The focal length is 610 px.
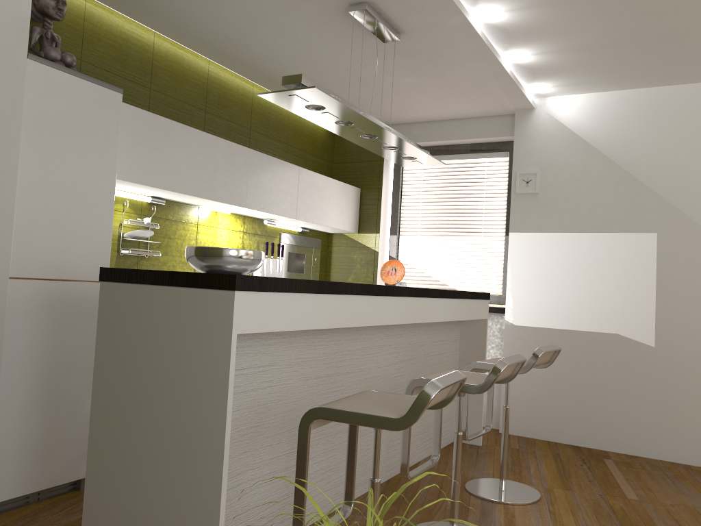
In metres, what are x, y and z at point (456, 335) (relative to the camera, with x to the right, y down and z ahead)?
(0.80, 0.55, 4.56)

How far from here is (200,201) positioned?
13.5 ft

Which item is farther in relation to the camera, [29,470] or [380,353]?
[380,353]

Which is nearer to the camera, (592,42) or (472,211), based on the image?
(592,42)

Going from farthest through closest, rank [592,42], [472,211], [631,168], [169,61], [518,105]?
[472,211] > [518,105] > [631,168] > [169,61] > [592,42]

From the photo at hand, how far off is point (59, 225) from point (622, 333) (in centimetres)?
389

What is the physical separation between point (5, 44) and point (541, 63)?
3.28 m

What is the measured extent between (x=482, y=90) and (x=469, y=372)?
2561mm

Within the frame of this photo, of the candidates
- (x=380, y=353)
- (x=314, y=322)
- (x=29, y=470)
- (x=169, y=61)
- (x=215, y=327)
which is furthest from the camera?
(x=169, y=61)

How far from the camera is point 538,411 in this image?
4.83 metres

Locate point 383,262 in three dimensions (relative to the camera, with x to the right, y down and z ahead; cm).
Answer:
(32, 0, 583)

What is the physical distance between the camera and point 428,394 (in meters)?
1.75

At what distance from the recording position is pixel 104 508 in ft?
7.25

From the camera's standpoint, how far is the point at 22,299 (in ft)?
9.06

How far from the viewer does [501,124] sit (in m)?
5.23

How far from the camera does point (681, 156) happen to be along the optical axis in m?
4.45

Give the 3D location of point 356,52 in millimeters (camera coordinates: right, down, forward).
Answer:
(39, -1394, 4019)

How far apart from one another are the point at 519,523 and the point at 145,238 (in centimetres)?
279

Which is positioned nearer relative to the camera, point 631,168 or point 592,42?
point 592,42

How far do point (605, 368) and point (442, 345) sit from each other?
1.34 metres

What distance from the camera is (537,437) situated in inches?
190

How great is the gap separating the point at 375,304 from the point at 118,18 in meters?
2.45

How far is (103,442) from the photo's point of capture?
2.23 metres
